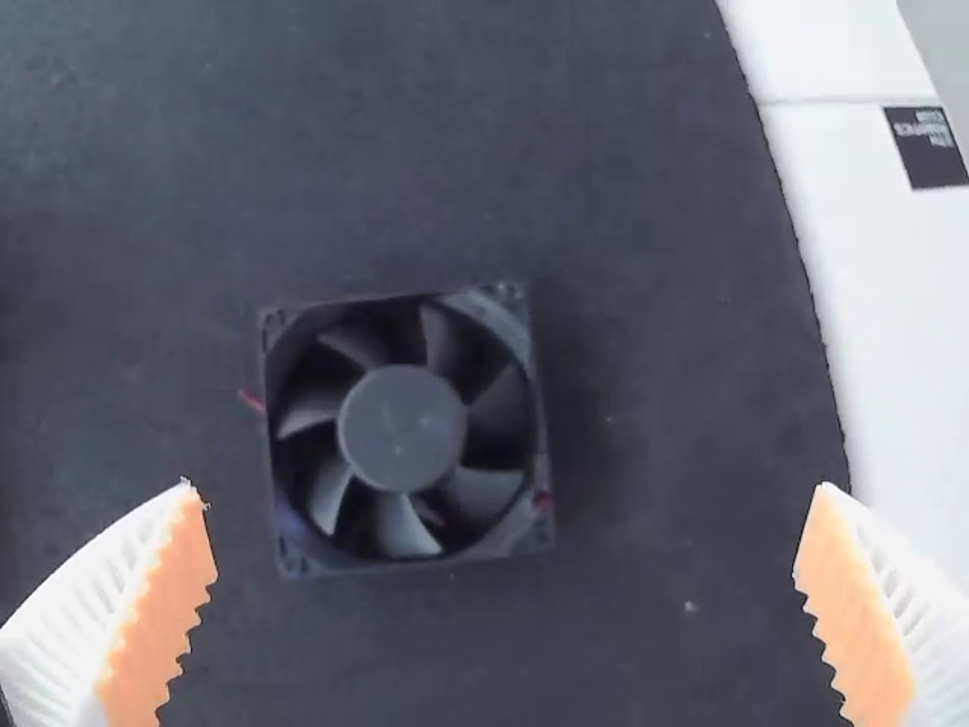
Tell me how wide the black cooling fan is. Report lengths in cm. Answer: 9.2 centimetres.
